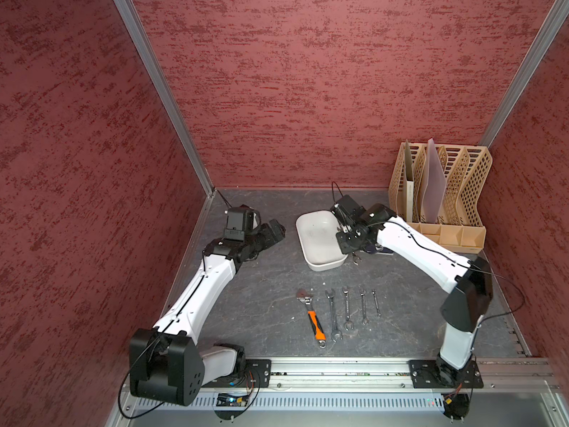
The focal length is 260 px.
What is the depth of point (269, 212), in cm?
114.8
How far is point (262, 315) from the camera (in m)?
0.865
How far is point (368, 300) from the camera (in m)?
0.898
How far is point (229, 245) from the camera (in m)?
0.582
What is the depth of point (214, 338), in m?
0.817
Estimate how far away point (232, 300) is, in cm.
89.8
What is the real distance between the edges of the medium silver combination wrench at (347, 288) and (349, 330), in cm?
13.6
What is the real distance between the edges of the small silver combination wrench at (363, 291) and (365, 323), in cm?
10.5
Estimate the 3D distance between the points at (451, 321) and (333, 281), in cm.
48.0
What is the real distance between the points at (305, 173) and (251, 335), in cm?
69.5
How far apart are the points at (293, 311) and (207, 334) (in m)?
0.279
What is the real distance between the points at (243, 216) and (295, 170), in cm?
59.2
